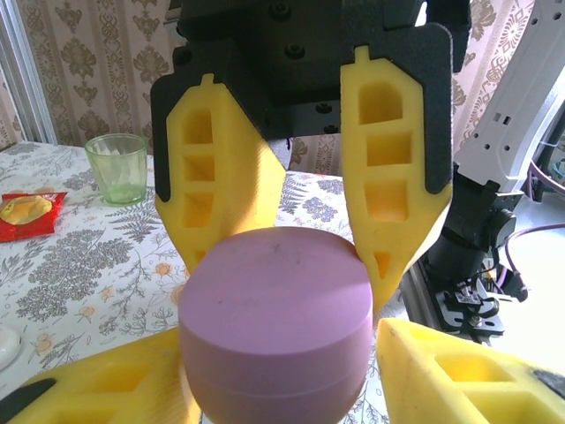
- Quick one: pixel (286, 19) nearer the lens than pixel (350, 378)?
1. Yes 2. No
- 2
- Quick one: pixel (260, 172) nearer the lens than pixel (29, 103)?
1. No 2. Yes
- 2
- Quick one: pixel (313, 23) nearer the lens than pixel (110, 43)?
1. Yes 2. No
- 1
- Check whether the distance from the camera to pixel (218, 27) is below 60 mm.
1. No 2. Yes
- 1
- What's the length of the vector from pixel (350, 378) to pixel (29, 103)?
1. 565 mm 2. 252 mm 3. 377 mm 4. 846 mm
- 4
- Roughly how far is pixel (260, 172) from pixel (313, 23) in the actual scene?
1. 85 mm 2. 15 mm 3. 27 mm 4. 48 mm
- 4
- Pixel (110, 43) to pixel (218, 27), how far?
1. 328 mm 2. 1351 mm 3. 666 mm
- 3
